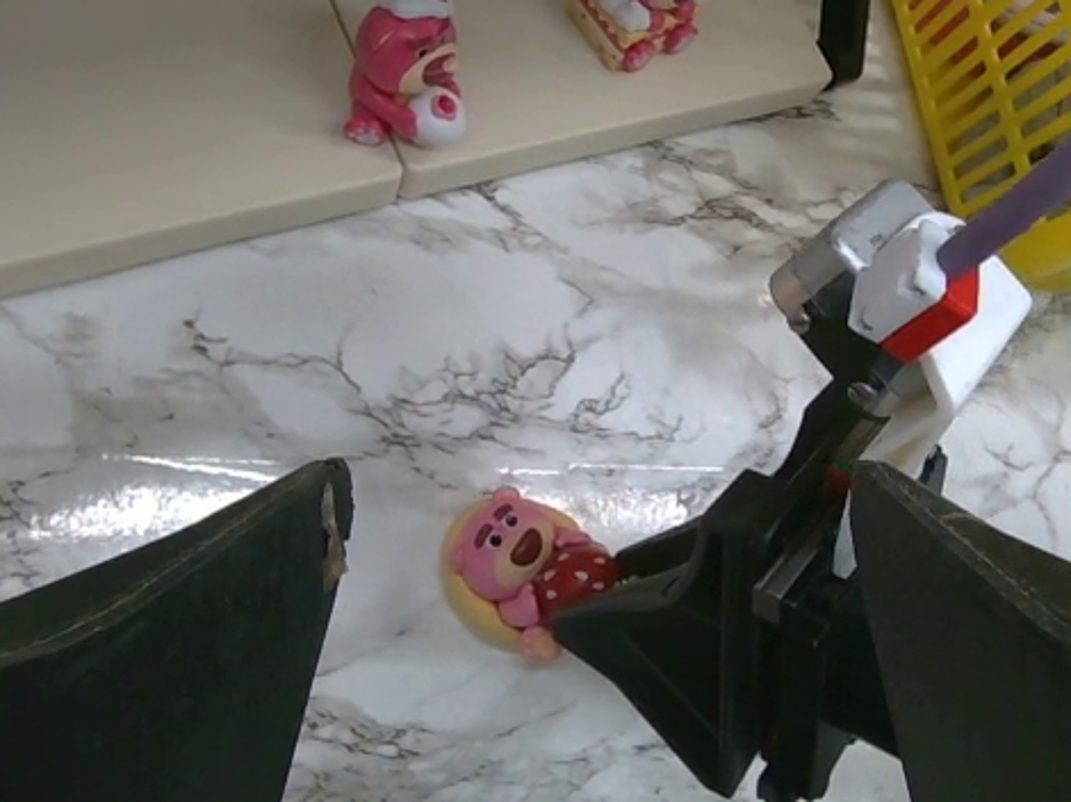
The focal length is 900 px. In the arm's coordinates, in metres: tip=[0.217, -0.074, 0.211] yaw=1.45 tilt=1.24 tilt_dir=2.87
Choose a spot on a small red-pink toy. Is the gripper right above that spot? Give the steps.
Small red-pink toy: at (404, 76)
Spot straight below the gripper: (387, 592)
Error right in the image ≈ -0.022 m
Error up in the image ≈ 0.166 m
Image right, in the arm's axes = (cos(yaw), sin(yaw)) = (cos(1.45), sin(1.45)) = (0.121, 0.993)
Image up, in the arm's axes = (-sin(yaw), cos(yaw)) = (-0.993, 0.121)
Move = error right × image right + error up × image up = -0.022 × (0.121, 0.993) + 0.166 × (-0.993, 0.121) = (-0.168, -0.002) m
Target = tip + move = (0.217, -0.074) + (-0.168, -0.002) = (0.049, -0.076) m
Distance to move = √((-0.168)² + (-0.002)²) = 0.168 m
Lined up (within 0.02 m)? 0.168 ≥ 0.02, so no
